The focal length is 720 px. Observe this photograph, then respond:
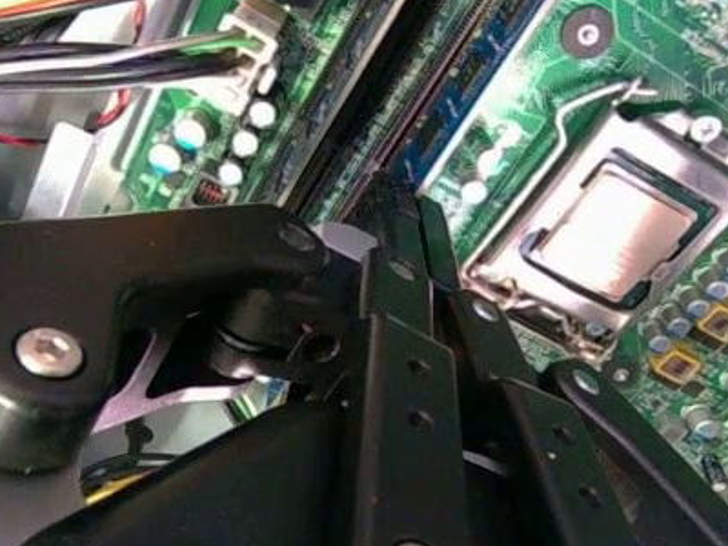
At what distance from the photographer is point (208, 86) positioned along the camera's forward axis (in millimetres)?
144

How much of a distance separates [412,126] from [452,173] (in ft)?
0.057

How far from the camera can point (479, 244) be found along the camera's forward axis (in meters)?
0.195

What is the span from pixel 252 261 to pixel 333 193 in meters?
0.084

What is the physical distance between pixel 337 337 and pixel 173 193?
0.096 m

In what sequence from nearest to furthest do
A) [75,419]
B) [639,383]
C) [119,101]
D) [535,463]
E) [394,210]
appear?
1. [75,419]
2. [535,463]
3. [394,210]
4. [119,101]
5. [639,383]

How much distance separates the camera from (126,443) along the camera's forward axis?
258mm

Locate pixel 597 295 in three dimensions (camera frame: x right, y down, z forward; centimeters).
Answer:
(6.4, 0.6, 20.0)

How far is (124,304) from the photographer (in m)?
0.087

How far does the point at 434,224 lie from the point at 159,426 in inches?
5.65

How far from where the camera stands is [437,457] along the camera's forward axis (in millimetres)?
82

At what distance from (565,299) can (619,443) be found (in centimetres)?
9.2

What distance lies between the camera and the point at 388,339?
0.100 m

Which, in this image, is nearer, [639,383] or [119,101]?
[119,101]

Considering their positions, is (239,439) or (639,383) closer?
(239,439)

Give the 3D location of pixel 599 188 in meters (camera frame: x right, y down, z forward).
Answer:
(0.059, -0.021, 0.182)

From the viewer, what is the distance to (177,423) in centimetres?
25.2

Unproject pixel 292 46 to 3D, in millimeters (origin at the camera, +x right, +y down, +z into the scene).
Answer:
(-17, -53, 169)

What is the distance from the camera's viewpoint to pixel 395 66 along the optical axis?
0.169 metres

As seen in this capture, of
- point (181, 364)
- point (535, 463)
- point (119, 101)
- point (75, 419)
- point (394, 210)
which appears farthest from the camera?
point (119, 101)

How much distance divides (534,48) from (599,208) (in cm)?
4.5

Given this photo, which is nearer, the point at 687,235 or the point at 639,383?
the point at 687,235

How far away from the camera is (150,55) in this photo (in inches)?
5.09
